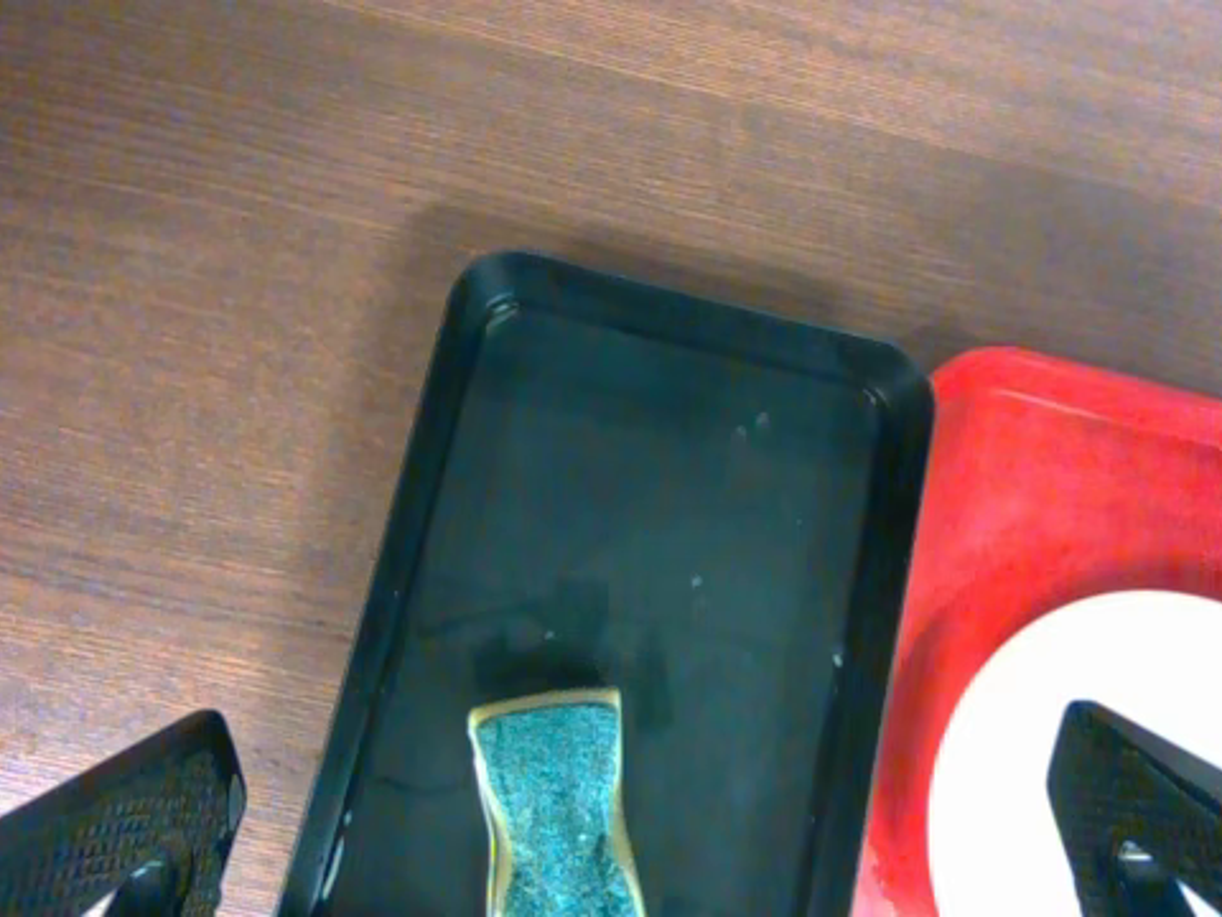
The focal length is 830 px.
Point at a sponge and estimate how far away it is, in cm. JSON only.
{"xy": [543, 737], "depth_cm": 28.9}
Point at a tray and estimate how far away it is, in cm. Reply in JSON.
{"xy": [658, 497], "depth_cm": 33.8}
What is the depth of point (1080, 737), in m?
0.09
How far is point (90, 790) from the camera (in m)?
0.07
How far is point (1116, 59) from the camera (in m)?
0.40
